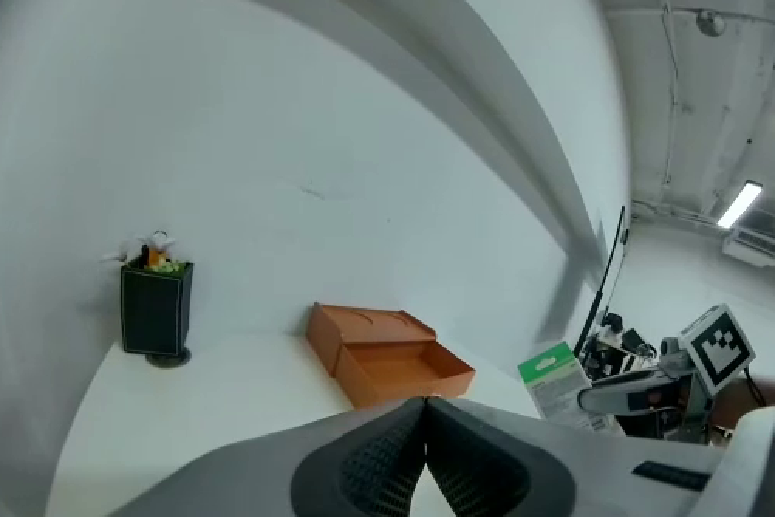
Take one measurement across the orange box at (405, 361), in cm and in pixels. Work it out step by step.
Physical size: about 30.9 cm
Opposite edges: (317, 355), (470, 367)
Size in pixels = sqrt((470 - 317)^2 + (367 - 355)^2) = 153 px
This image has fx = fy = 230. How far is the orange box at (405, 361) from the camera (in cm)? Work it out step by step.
Distance = focal length * physical size / size in pixels = 230 * 30.9 / 153 = 46.5 cm
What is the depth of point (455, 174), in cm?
62.7
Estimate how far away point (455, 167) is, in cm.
62.1
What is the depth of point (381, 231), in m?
0.53
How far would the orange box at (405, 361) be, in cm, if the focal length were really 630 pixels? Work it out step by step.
Distance = focal length * physical size / size in pixels = 630 * 30.9 / 153 = 127.2 cm
